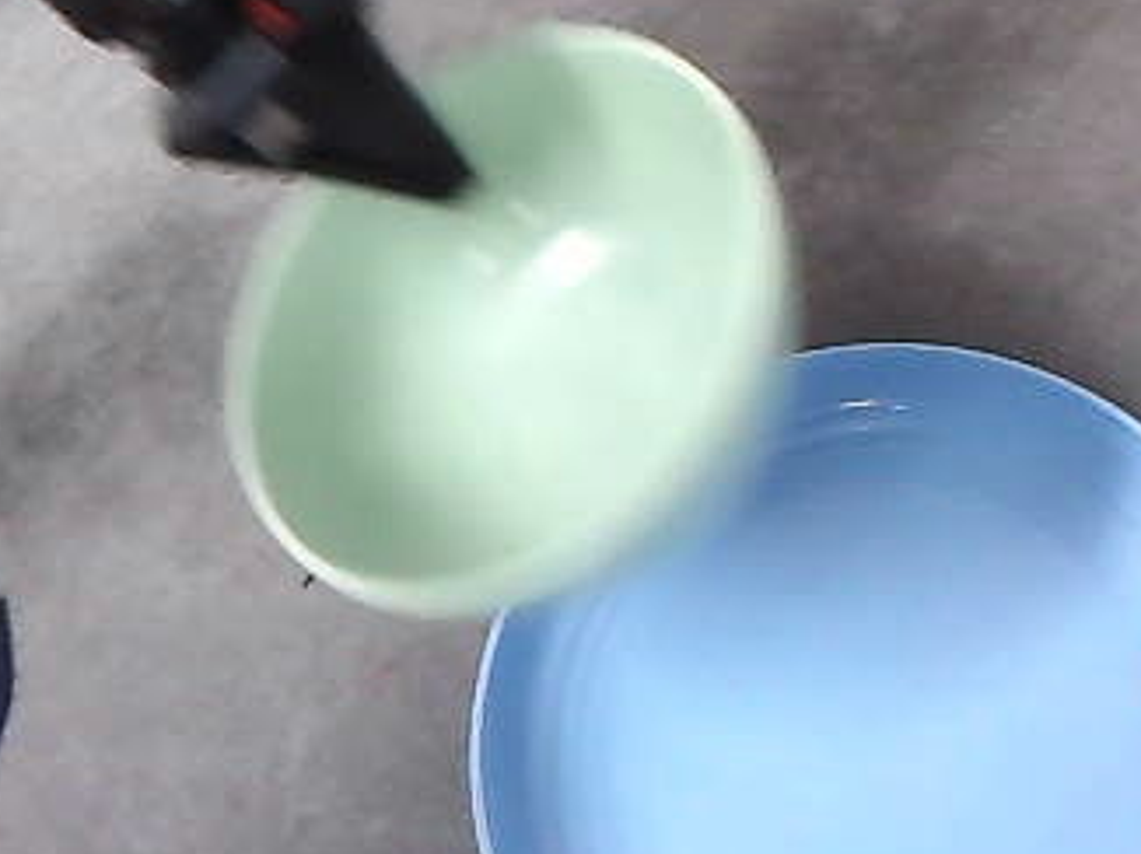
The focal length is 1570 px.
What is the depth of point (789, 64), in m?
0.537
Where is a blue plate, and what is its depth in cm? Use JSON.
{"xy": [845, 820], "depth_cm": 38.0}
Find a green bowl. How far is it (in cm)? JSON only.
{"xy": [484, 390], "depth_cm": 40.1}
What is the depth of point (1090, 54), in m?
0.497
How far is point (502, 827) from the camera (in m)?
0.391
